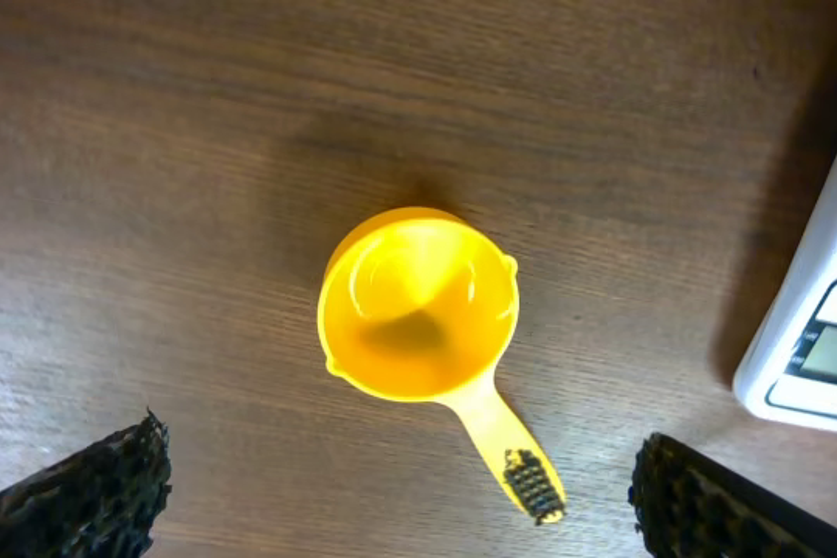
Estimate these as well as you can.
**Sideways adjustment for the scale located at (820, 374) (cm)? Roughly is fine.**
16 centimeters to the right.

**I need the distance from the fingertips to the yellow scoop. Measure in cm. Roughly is fine.**
It measures 10 centimeters.

**Question for the scene: gripper goes 10 centimeters ahead in its facing direction — is the scale still beyond it? Answer yes or no.**
No.

